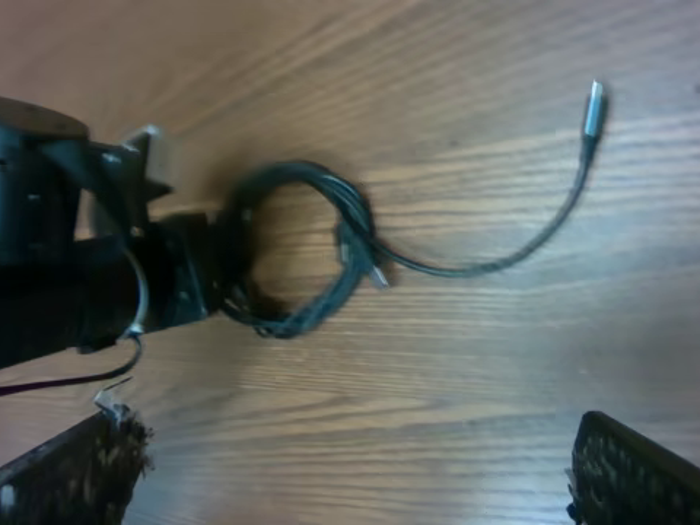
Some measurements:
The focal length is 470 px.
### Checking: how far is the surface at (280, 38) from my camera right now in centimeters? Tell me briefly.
Looks like 37.6 centimetres.

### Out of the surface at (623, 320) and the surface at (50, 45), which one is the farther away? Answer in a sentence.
It would be the surface at (50, 45).

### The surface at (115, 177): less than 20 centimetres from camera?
no

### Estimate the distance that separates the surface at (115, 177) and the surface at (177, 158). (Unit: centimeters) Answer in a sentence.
My estimate is 15.5 centimetres.

